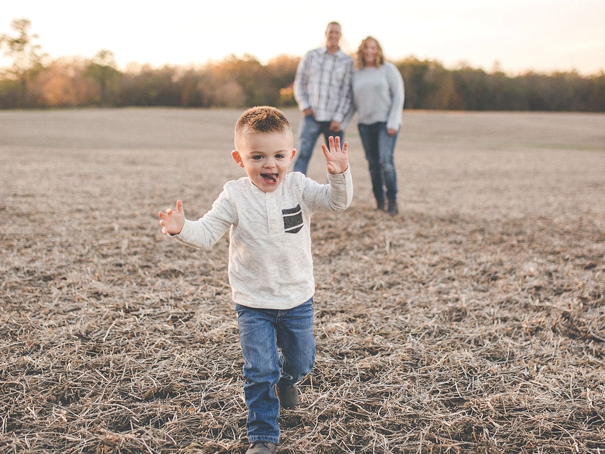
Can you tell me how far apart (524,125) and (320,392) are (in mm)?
33377

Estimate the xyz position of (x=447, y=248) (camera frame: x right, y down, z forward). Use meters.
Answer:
(1.67, 0.24, 5.78)

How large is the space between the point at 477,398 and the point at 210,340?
1.72 metres

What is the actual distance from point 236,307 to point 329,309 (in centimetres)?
163

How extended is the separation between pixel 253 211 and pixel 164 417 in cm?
115

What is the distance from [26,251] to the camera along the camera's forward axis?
5217mm

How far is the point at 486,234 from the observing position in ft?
21.6

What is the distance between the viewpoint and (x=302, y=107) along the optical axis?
22.4ft

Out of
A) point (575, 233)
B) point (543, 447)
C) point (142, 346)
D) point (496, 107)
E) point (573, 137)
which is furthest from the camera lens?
point (496, 107)

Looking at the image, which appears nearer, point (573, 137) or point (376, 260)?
point (376, 260)

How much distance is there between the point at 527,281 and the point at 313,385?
2.76 meters

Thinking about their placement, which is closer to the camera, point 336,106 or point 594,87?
point 336,106

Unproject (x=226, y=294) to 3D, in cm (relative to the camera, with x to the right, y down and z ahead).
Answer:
(-63, 56, 423)

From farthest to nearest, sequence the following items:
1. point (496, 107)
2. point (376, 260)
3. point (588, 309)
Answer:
1. point (496, 107)
2. point (376, 260)
3. point (588, 309)

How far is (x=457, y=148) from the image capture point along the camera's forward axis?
75.2ft

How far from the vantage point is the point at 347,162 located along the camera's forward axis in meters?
2.30

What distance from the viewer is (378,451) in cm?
236

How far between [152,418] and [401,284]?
2643 mm

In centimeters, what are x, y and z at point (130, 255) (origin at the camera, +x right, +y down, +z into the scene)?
(-177, 29, 523)

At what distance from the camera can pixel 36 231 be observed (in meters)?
5.99

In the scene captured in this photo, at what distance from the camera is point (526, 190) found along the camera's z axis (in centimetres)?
1061

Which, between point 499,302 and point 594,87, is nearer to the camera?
point 499,302

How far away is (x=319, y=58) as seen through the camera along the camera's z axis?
6858mm
